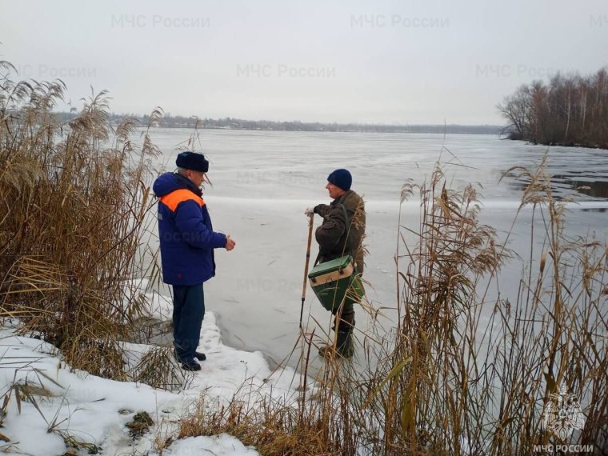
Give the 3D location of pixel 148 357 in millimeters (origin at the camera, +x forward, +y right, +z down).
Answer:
(2965, -1079, 897)

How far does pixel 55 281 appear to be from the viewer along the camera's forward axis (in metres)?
2.87

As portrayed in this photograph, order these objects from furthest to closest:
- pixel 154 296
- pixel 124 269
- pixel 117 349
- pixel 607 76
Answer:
1. pixel 607 76
2. pixel 154 296
3. pixel 124 269
4. pixel 117 349

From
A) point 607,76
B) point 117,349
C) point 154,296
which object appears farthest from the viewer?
point 607,76

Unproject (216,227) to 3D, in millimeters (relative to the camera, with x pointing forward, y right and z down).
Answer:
(8464, -1730, -7)

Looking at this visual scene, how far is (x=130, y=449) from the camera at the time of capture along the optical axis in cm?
199

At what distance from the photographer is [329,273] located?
11.0ft

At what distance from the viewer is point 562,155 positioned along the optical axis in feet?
82.9

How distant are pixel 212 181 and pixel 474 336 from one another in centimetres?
1344

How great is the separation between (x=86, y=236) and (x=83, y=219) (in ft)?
1.08

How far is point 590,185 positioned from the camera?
45.7 feet

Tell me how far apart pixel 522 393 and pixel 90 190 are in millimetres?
3797

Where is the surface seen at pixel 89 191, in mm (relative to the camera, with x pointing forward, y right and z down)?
(3982, -1992, -337)

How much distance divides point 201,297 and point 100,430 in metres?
1.57

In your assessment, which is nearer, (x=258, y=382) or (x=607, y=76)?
(x=258, y=382)

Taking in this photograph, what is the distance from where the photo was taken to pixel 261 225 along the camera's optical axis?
8.78m

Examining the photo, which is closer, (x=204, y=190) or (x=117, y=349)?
(x=117, y=349)

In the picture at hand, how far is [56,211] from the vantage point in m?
3.26

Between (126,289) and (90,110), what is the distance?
1814 millimetres

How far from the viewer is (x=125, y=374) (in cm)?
282

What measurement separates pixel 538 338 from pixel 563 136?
39241 mm

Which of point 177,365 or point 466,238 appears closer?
point 466,238

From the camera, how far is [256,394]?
3009 mm
